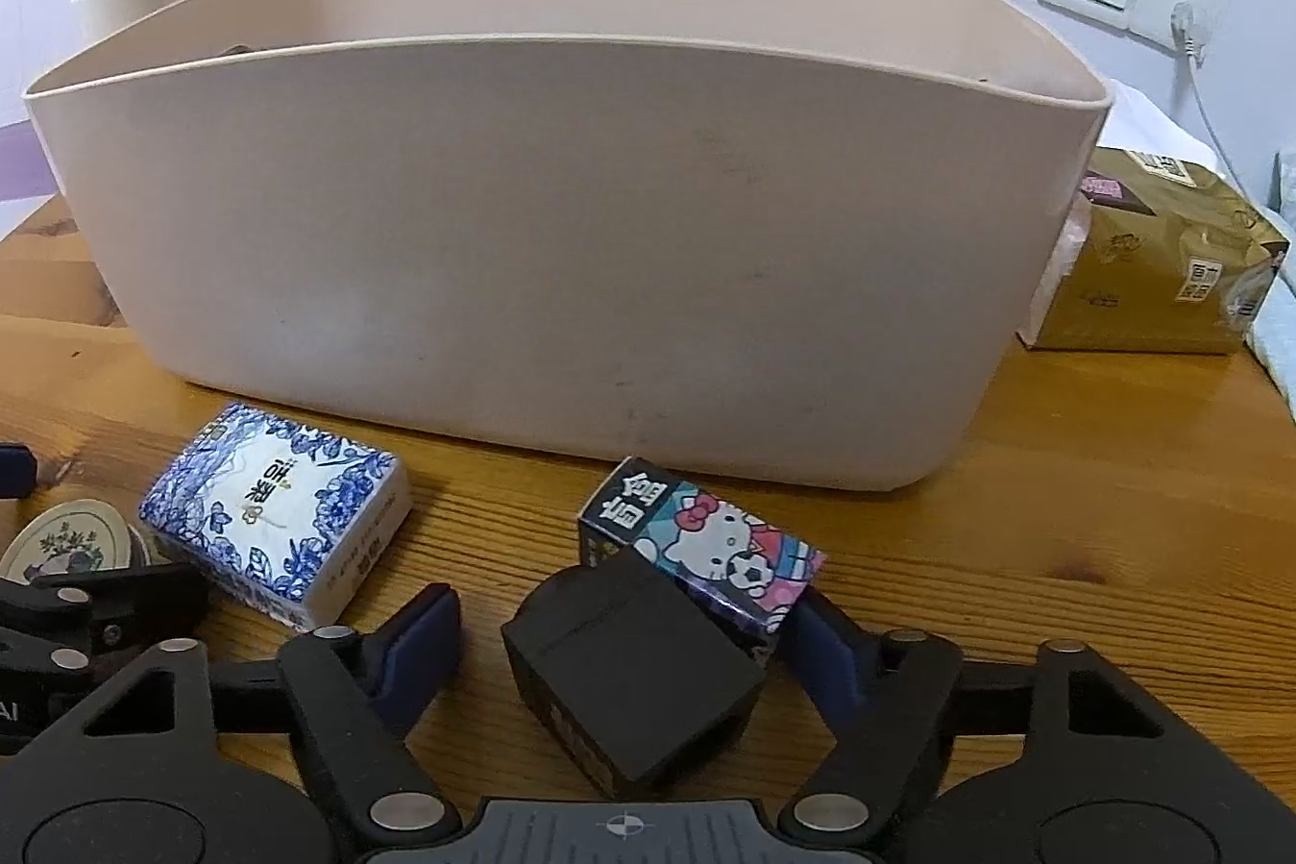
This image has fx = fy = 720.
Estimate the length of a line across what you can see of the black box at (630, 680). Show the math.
Real span: about 4.2 cm
Edges: (532, 592), (713, 754)
Apparent span = sqrt((713 - 532)^2 + (754 - 592)^2) = 243 px
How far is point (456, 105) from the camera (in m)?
0.11
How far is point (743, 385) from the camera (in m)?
0.16
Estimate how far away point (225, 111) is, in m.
0.12
